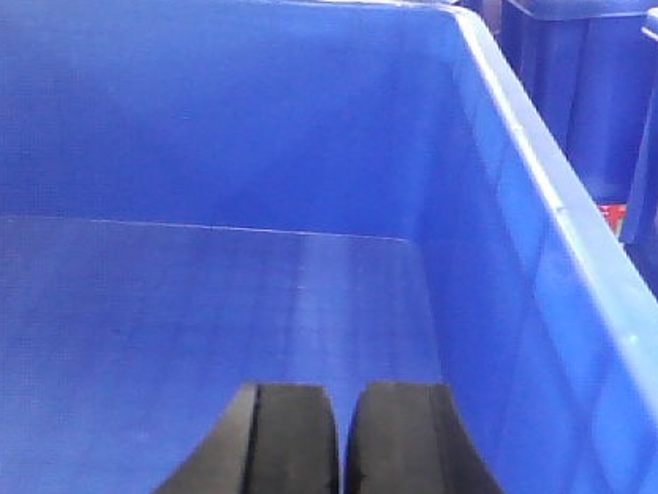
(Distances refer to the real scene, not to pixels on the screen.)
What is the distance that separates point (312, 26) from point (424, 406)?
0.400 meters

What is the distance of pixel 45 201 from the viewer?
1.724 ft

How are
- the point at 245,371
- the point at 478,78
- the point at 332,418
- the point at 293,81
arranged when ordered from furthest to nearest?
the point at 293,81 > the point at 245,371 > the point at 478,78 > the point at 332,418

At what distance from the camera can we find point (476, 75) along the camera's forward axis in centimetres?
38.0

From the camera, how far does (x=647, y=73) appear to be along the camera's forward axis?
0.561 metres

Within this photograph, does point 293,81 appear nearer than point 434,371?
No

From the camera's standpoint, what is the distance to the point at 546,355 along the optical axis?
23.8 cm

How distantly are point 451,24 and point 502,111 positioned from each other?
158 mm

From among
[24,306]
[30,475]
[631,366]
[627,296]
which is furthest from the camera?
[24,306]

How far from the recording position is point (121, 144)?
0.509m

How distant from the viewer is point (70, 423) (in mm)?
364

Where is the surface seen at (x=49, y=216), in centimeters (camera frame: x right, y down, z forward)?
(-19.0, -2.1, 53.1)

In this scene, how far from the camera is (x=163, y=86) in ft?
1.619

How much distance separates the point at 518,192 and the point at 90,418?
0.733ft

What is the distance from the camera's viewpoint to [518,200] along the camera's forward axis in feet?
0.936

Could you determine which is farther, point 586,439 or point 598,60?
point 598,60

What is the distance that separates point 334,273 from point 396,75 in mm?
128

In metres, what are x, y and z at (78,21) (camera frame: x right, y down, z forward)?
(-0.151, -0.136, 0.473)

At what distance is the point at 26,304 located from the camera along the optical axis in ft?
1.462

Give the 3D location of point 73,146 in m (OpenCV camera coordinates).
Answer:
(-0.167, -0.066, 0.510)

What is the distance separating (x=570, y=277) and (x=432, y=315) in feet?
0.779

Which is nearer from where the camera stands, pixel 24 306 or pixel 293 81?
pixel 24 306

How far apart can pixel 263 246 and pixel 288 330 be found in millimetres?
93
